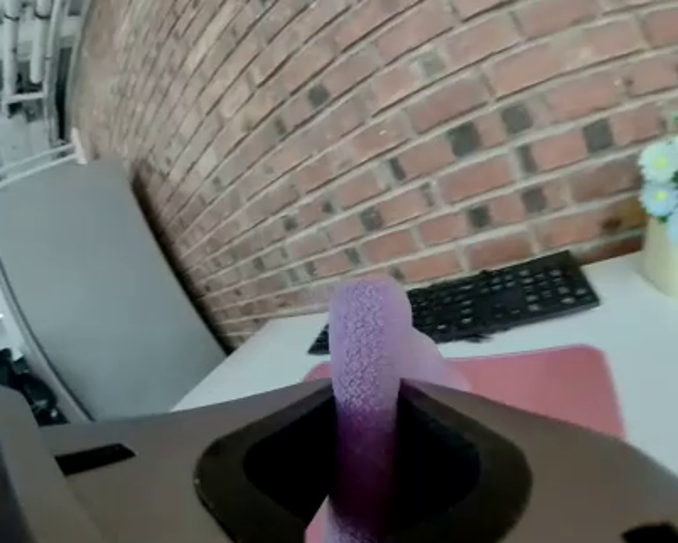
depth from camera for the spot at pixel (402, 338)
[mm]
95 millimeters
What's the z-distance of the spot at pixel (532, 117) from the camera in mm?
240 millimeters
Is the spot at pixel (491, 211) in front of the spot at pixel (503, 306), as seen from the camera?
no
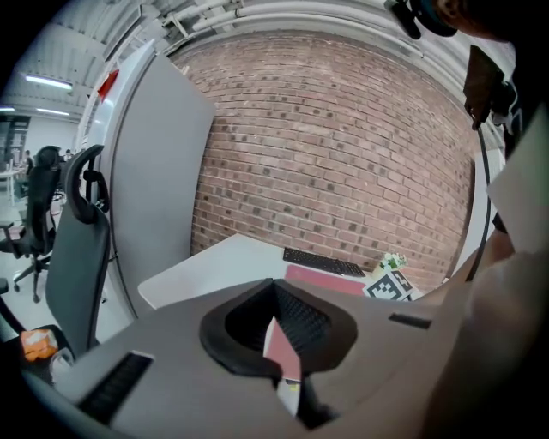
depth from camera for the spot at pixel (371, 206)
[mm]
617 millimeters
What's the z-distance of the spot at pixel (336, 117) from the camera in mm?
579 millimeters
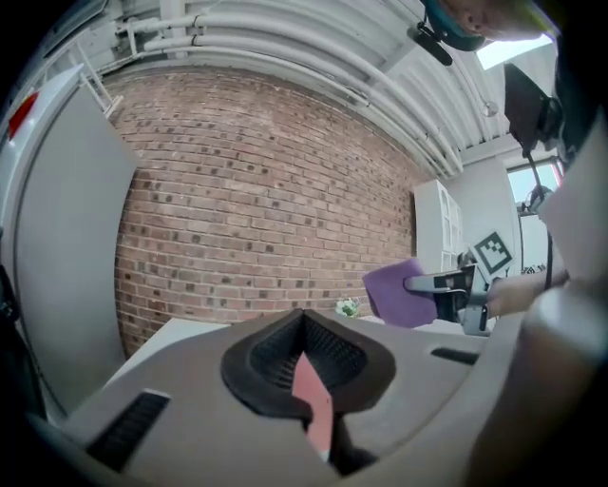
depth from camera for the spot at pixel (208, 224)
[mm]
610 millimeters
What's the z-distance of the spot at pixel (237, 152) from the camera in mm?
671 millimeters
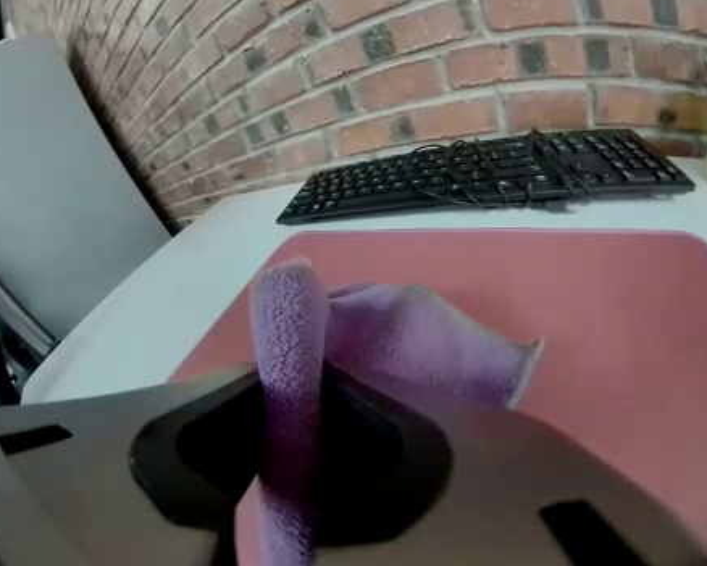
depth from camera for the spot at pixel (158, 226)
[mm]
605 millimeters
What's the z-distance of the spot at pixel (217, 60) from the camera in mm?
260 millimeters
